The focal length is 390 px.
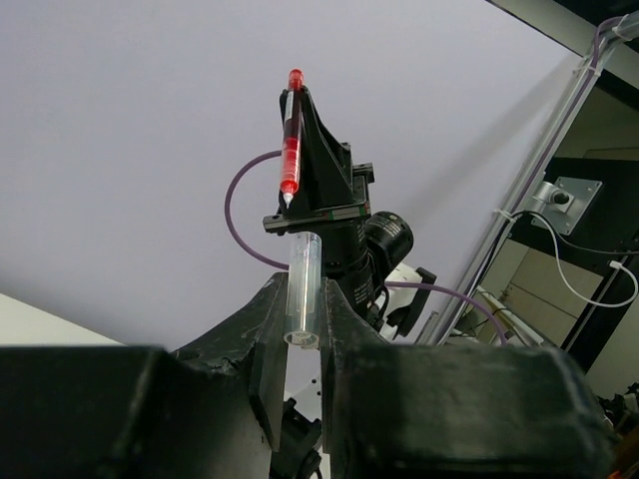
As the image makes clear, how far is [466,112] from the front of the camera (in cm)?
73.2

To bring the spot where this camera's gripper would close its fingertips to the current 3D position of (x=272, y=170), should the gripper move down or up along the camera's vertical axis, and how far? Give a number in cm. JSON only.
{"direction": "up", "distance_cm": 15.4}

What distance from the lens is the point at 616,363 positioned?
11.037 ft

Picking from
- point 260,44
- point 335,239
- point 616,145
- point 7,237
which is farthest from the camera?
point 616,145

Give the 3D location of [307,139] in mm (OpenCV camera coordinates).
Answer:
(-8, -67, 253)

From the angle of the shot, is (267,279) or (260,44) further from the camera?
(267,279)

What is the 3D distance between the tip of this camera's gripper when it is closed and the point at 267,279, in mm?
643

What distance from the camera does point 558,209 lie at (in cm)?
74.7

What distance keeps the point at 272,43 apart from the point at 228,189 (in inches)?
10.72

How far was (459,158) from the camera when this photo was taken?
0.75 meters

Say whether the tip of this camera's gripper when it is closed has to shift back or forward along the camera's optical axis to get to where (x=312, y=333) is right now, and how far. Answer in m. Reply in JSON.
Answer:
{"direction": "back", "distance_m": 0.028}

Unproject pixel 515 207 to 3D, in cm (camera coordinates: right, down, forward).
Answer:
(38.0, -7.0, 75.6)

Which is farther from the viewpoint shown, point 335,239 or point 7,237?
point 7,237

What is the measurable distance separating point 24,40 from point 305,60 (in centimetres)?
48.7

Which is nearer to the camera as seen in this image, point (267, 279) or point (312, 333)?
point (312, 333)

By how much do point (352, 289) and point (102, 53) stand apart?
25.71 inches

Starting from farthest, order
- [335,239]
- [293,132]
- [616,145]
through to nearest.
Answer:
[616,145]
[335,239]
[293,132]

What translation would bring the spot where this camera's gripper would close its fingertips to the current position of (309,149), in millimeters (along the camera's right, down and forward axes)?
(-1, -78, 109)

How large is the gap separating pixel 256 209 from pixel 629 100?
3.76 metres

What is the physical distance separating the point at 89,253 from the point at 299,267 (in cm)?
76.0

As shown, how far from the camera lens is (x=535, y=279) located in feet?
11.88

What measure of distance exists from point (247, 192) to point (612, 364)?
393.8 centimetres

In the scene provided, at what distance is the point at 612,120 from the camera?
340.1 cm

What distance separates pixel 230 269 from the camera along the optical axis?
0.77 meters

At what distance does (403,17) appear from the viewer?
2.274 ft

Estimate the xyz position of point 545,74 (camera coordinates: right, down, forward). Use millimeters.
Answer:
(423, -316, 726)

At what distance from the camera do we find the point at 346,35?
69.5 centimetres
